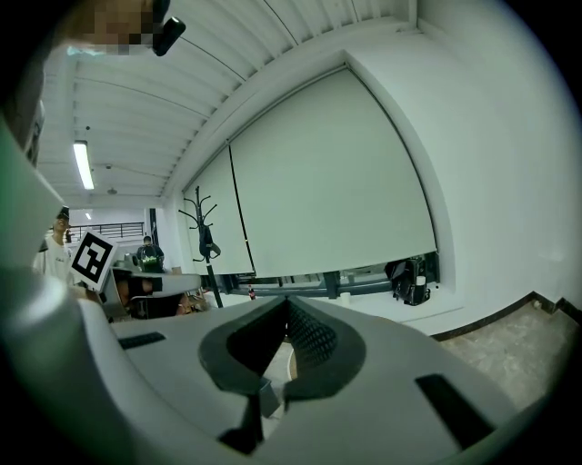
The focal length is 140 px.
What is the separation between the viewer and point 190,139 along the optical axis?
5.633 feet

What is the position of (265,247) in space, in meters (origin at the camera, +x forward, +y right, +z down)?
(1.447, -0.249, 0.187)

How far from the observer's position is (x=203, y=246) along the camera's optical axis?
3.630 ft

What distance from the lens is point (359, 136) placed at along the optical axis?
0.902 m

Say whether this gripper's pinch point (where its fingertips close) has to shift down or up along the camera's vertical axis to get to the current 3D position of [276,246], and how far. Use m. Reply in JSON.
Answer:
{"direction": "down", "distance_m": 0.113}

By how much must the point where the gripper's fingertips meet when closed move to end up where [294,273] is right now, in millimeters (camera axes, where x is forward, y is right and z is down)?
(1178, 62, 369)

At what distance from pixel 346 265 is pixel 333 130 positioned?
114.8 centimetres

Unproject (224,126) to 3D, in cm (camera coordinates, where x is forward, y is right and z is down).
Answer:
(145.5, -84.1, -135.8)

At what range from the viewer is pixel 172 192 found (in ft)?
8.086

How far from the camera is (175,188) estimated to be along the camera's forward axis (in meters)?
2.421

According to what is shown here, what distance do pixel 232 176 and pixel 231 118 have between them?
75.7cm

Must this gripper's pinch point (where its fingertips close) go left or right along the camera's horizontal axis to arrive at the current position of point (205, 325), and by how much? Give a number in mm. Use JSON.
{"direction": "left", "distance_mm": 35}

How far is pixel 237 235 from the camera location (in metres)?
1.660

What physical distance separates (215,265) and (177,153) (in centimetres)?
210.2

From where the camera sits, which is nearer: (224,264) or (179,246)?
(224,264)

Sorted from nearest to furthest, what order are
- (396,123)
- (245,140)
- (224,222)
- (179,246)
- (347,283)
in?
(396,123) < (347,283) < (245,140) < (224,222) < (179,246)

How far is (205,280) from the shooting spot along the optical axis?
8.478 feet

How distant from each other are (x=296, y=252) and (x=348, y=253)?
0.461 meters

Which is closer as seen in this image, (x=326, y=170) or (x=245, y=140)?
(x=326, y=170)

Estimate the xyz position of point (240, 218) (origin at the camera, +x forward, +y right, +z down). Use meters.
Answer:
(1.612, -0.580, -0.141)

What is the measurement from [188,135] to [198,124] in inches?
10.80

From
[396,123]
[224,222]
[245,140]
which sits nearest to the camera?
[396,123]

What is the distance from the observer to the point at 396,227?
838 mm

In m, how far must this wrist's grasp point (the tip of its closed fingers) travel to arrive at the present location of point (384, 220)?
1.052

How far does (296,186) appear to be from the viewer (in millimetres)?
1212

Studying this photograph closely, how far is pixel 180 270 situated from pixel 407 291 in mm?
3638
